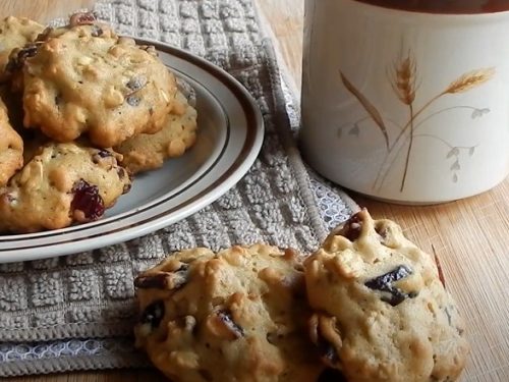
longest side of the red cranberry piece at column 389, row 285: 0.017 m
the cookie at column 94, row 86 measured width: 0.062 m
the red cranberry piece at column 389, row 285 to the cookie at column 94, row 86 dist: 0.157 m
